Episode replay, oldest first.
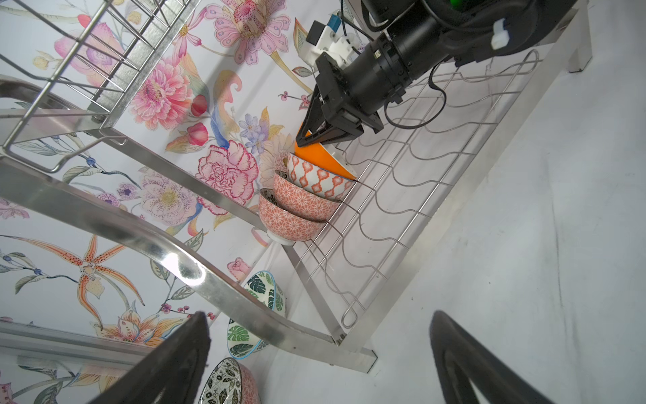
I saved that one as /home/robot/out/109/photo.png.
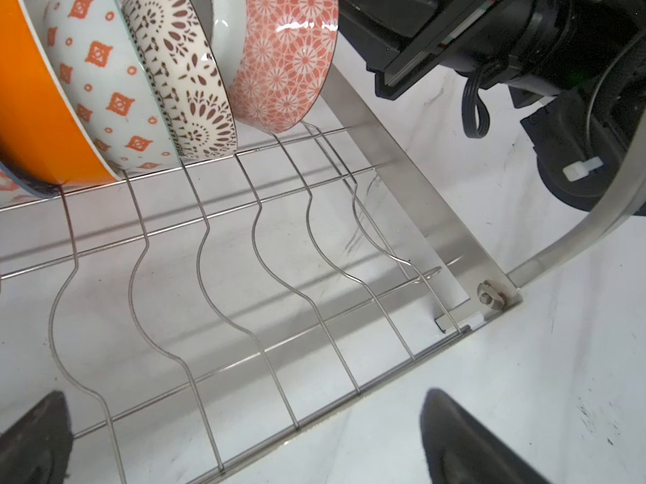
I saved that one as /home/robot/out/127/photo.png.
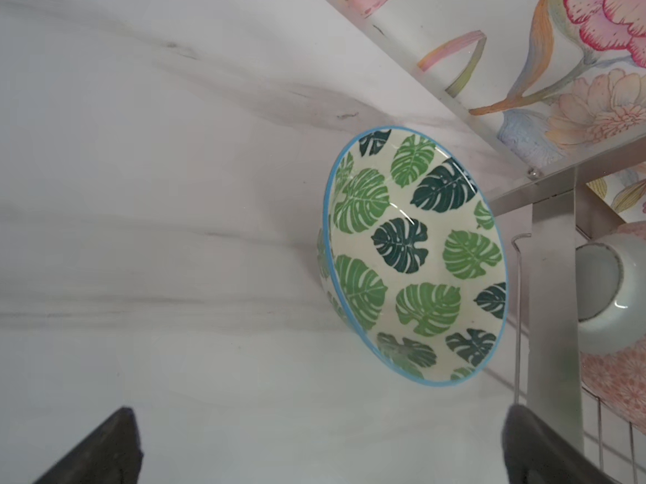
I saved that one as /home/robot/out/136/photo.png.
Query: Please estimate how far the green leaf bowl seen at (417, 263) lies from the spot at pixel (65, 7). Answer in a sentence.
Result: The actual distance between the green leaf bowl seen at (417, 263) and the spot at pixel (65, 7) is close to 23.1 centimeters.
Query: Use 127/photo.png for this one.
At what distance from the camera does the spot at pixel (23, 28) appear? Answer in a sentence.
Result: As far as I can tell, the spot at pixel (23, 28) is 11.7 centimeters from the camera.
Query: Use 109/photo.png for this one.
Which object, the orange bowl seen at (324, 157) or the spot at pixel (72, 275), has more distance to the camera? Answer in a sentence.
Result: Of the orange bowl seen at (324, 157) and the spot at pixel (72, 275), the one with the larger depth is the spot at pixel (72, 275).
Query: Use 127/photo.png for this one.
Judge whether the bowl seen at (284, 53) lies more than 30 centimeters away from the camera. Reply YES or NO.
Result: NO.
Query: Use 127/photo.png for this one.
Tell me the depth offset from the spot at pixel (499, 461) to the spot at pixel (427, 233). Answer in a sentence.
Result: The depth offset of the spot at pixel (427, 233) relative to the spot at pixel (499, 461) is 19.3 centimeters.
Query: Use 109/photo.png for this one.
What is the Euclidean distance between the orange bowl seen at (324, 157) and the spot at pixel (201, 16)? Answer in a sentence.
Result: In the real scene, the orange bowl seen at (324, 157) and the spot at pixel (201, 16) are separated by 35.0 centimeters, point to point.
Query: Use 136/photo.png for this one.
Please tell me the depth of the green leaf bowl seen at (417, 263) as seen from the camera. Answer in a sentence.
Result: Measured from the camera, the green leaf bowl seen at (417, 263) is 23.7 centimeters away.
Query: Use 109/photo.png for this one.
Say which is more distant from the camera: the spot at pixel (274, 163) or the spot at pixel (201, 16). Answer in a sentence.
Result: Ranking the spot at pixel (274, 163) and the spot at pixel (201, 16) by depth, the farther comes out as the spot at pixel (274, 163).
